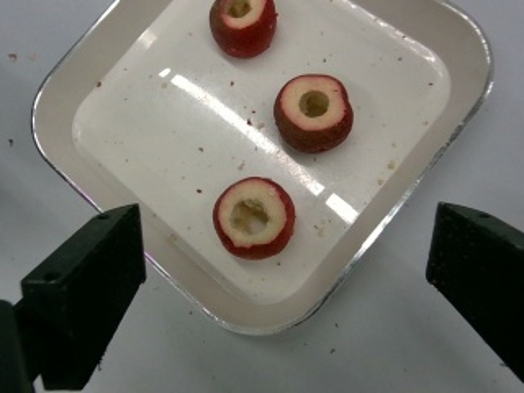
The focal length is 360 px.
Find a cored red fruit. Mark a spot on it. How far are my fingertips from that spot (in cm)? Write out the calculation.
Where the fingertips would meet: at (281, 223), depth ≈ 11.2 cm
Cored red fruit: at (254, 208), depth ≈ 13.1 cm
Ahead = object depth - fingertip depth = 13.1 - 11.2 = 1.9 cm
Right of the fingertips ≈ -0.8 cm
Down from the fingertips ≈ -0.4 cm
Straight-line distance = √(ahead² + right² + down²) = √(1.9² + (-0.8)² + (-0.4)²) = 2.1 cm
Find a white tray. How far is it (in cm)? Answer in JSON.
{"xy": [153, 125], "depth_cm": 16.2}
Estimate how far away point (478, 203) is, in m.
0.139
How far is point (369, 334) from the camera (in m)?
0.136
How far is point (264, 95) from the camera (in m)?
0.157
